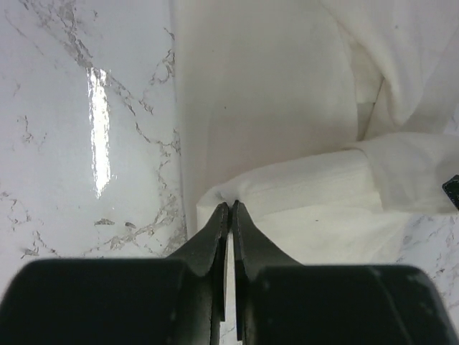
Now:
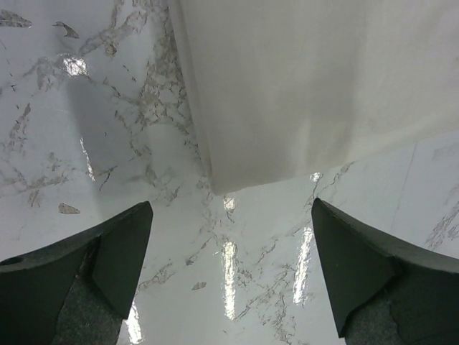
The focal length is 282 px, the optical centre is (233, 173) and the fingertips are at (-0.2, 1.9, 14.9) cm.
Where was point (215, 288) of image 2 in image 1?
out of view
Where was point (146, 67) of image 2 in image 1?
[168, 240]
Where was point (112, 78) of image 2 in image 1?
[149, 244]
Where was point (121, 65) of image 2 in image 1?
[155, 239]
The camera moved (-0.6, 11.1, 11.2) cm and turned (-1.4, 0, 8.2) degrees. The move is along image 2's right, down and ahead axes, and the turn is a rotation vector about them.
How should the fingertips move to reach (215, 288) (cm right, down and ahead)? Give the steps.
Same point in image 1: out of view, so can't triangulate
Estimated depth ≈ 21.1 cm
Right of the camera = (x − centre x) × depth / focal length = (215 − 233) × 21.1 / 282 = -1.3 cm
Down from the camera = (y − centre y) × depth / focal length = (288 − 173) × 21.1 / 282 = 8.6 cm
Offset = (right, down, depth) − fingertips = (-1.3, 8.6, 21.1) − (-0.2, 1.9, 14.9) = (-1.1, 6.7, 6.2) cm
Between the fingers? no
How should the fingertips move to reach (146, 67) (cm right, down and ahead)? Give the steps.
Same point in image 1: (168, 240)
Lens distortion: small
With the camera's turn undone = (168, 240) rotated by (1.4, 0, -8.2) degrees = (178, 241)
Parallax in y = 241 − 67 = 174 px
Pixels from centre = 241 − 173 = 68 px
Depth = (focal length × move down − pixels from centre × move ahead) / parallax = (282 × 11.1 − 68 × 11.2) / 174 = (3130.2 − 761.6) / 174 = 2368.6 / 174 = 13.6 cm
Right of the camera = (x − centre x) × depth / focal length = (146 − 233) × 13.6 / 282 = -4.2 cm
Down from the camera = (y − centre y) × depth / focal length = (67 − 173) × 13.6 / 282 = -5.1 cm
Offset = (right, down, depth) − fingertips = (-4.2, -5.1, 13.6) − (-0.2, 1.9, 14.9) = (-4.0, -7.0, -1.3) cm
Between the fingers? no
